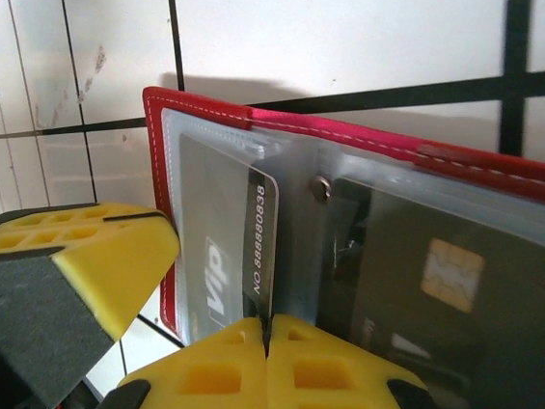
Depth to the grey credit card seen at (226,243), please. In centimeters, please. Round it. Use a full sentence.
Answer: In this image, the depth of the grey credit card seen at (226,243) is roughly 11 centimetres.
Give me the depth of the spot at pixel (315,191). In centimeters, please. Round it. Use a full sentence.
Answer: The spot at pixel (315,191) lies at roughly 8 centimetres from the camera.
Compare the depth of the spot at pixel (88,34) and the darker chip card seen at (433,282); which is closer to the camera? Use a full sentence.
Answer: In this photo, of the spot at pixel (88,34) and the darker chip card seen at (433,282), the one closer to the camera is the darker chip card seen at (433,282).
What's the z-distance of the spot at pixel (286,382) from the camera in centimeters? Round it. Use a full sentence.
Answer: The z-distance from the camera to the spot at pixel (286,382) is 6 centimetres.
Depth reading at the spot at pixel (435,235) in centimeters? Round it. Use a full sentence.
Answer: The spot at pixel (435,235) sits 7 centimetres from the camera.
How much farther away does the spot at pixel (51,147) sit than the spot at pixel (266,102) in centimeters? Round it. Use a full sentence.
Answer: With the spot at pixel (266,102) set to zero depth, the spot at pixel (51,147) sits at 14 centimetres.
